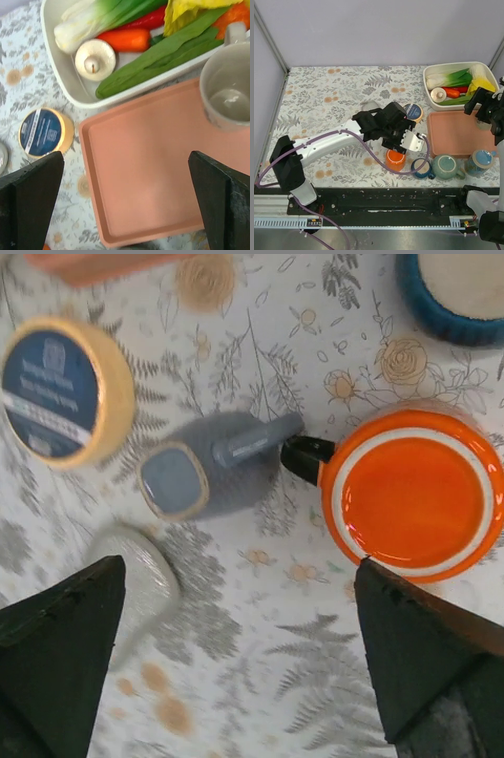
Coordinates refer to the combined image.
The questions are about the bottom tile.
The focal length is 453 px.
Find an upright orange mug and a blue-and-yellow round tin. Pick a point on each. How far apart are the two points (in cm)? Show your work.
Upright orange mug: pixel (411, 501), depth ≈ 20.8 cm
Blue-and-yellow round tin: pixel (64, 392), depth ≈ 32.3 cm
Gap across the image ≈ 22.1 cm
Depth gap = 32.3 − 20.8 = 11.5 cm
Distance = √(gap across the image² + depth gap²) = √(22.1² + 11.5²) = 24.9 cm
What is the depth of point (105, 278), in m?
0.325
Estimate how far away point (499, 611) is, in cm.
28.2
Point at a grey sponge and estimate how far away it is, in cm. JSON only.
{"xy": [137, 581], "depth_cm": 37.0}
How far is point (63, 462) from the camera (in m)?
0.339
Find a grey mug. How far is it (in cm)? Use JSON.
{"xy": [211, 469], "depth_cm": 24.2}
